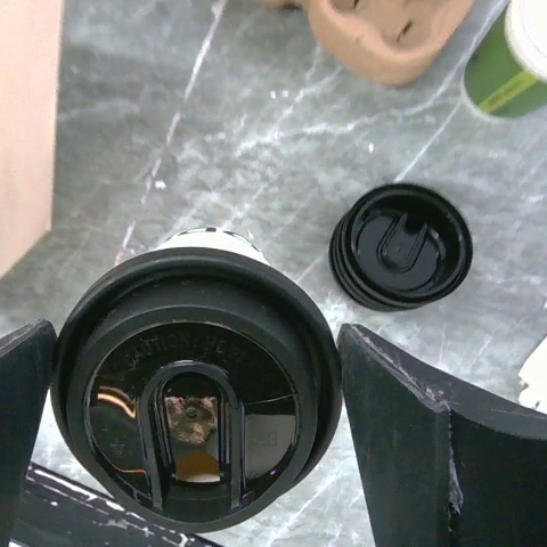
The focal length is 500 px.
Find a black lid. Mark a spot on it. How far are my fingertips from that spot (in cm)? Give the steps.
Where the fingertips would meet: at (198, 333), depth ≈ 14.9 cm
Black lid: at (401, 247), depth ≈ 35.8 cm
Forward = object depth - fingertip depth = 35.8 - 14.9 = 20.9 cm
Right of the fingertips ≈ 13.9 cm
Down from the fingertips ≈ -3.6 cm
Distance = √(forward² + right² + down²) = √(20.9² + 13.9² + (-3.6)²) = 25.4 cm
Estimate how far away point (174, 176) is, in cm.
41.8
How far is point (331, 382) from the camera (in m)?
0.138
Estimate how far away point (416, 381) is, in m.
0.095
